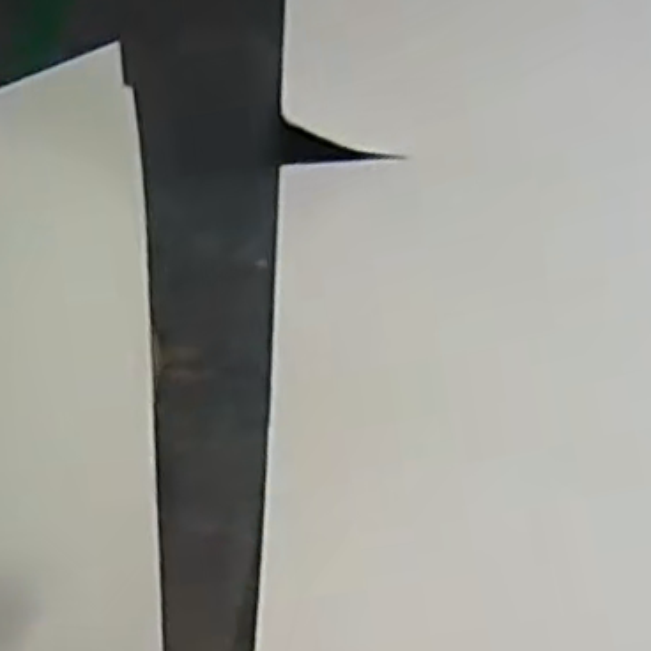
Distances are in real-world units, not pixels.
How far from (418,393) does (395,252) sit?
114mm

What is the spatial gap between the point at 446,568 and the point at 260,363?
231 millimetres

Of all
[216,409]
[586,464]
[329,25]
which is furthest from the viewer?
[329,25]

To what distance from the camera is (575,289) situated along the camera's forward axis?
0.80 meters

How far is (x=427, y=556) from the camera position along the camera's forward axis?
2.582 feet

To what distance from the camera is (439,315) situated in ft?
2.71

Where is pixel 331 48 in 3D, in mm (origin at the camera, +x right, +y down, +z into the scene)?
(0, -232, 924)

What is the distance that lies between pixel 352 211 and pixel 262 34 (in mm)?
206

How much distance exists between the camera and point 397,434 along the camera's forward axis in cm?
81.2

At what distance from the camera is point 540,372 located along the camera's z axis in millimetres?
795

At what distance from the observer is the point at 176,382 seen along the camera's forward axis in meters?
0.68

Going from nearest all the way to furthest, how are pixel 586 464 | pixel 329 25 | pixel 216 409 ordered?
1. pixel 216 409
2. pixel 586 464
3. pixel 329 25

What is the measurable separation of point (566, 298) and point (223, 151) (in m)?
0.28

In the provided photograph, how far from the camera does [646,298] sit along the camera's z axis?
0.77 meters

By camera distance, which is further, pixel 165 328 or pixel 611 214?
pixel 611 214

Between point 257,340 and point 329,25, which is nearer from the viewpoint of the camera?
point 257,340

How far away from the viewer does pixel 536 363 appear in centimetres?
79.7

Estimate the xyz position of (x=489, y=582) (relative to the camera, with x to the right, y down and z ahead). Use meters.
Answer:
(0.120, 0.193, 0.767)

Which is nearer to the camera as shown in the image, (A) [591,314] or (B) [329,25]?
(A) [591,314]

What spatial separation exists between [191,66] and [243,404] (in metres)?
0.39

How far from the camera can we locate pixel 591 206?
0.80 metres

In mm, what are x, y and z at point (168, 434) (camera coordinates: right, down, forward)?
(-102, 71, 650)

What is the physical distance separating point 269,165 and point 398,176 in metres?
0.10
